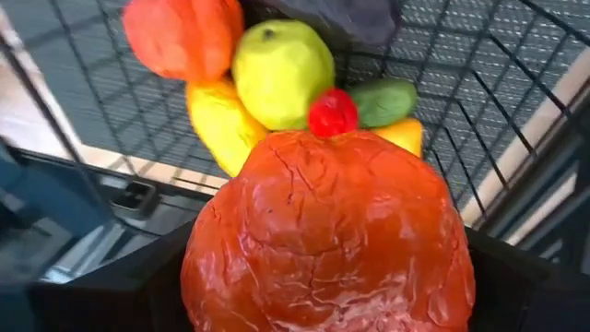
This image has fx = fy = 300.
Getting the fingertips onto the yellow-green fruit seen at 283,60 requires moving two centimetres left, five centimetres up and ten centimetres forward.
